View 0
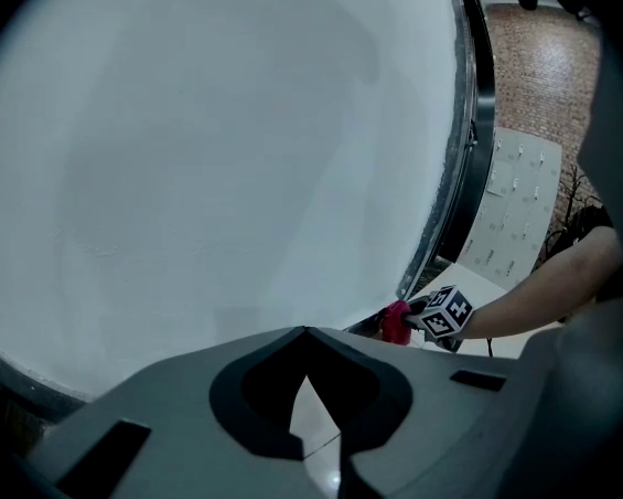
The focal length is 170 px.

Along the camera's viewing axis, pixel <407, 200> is 11 in out.
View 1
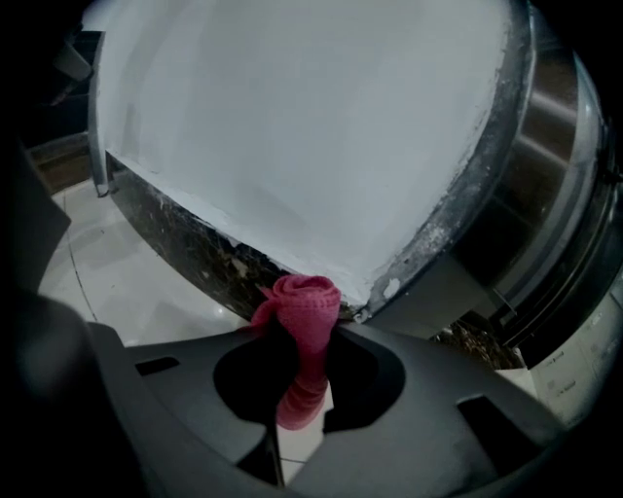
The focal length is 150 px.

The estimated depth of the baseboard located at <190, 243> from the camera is 6 in.
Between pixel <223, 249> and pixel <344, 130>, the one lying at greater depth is pixel <223, 249>.
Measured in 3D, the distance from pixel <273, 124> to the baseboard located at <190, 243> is 6 in.
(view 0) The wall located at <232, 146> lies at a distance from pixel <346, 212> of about 6 in.
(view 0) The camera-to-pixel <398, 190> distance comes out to 10 in.
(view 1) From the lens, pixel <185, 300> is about 9 in away.
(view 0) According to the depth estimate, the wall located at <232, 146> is 4 in from the camera.
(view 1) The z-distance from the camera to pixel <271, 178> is 4 in.
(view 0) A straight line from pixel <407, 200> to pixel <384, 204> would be 3 in long.
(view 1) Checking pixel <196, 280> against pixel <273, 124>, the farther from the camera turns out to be pixel <196, 280>.
